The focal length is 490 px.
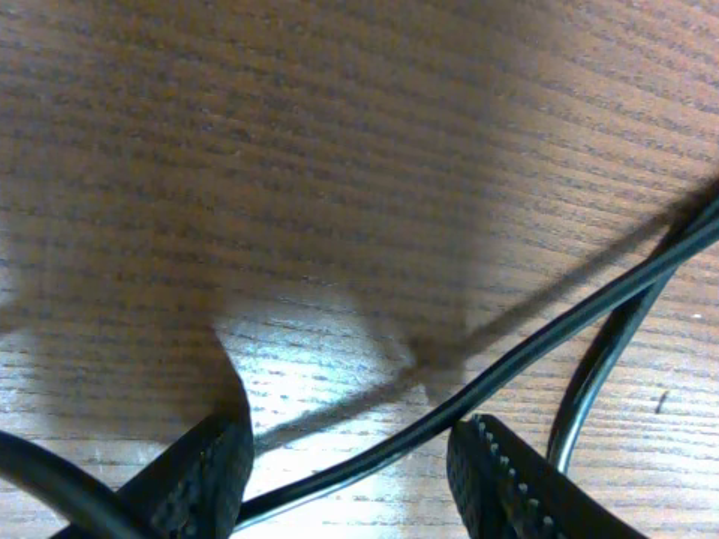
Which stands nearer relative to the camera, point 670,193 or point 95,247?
point 95,247

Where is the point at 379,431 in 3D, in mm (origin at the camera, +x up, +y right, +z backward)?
(-35, 4, -105)

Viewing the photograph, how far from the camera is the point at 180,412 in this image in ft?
0.30

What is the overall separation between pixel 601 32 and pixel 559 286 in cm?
4.9

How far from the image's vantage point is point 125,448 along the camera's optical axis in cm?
9.1

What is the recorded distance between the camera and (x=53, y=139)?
0.232 ft

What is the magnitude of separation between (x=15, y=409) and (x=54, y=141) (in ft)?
0.16

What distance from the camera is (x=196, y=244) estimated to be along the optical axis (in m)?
0.08

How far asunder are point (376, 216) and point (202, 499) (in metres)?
0.06

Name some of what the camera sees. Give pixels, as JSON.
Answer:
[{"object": "black cable", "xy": [556, 337]}]

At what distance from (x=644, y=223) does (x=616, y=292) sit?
0.02m

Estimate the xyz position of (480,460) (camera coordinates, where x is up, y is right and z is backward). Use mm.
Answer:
(-34, 21, -86)

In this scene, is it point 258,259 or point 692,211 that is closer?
point 258,259

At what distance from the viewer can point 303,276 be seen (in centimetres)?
8.8

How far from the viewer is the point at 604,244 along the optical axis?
103mm

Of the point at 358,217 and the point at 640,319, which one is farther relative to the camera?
the point at 640,319

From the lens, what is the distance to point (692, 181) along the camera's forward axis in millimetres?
103

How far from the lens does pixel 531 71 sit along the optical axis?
8.6cm
